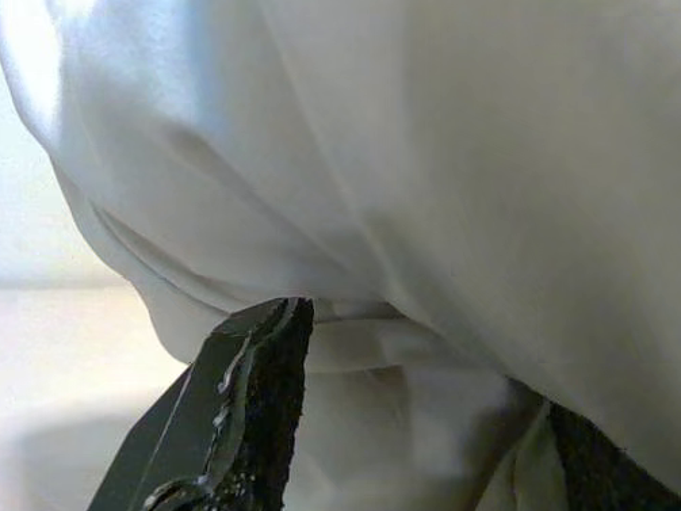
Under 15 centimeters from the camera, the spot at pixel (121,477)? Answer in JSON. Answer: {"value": true}
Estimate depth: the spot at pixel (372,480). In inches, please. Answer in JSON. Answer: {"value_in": 4.5}
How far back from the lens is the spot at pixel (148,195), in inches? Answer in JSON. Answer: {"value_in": 4.2}
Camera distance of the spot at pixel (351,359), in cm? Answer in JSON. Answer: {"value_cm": 11.2}
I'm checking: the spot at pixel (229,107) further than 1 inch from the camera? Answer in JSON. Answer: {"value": true}
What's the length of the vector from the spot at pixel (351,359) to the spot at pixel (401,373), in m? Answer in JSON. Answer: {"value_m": 0.010}
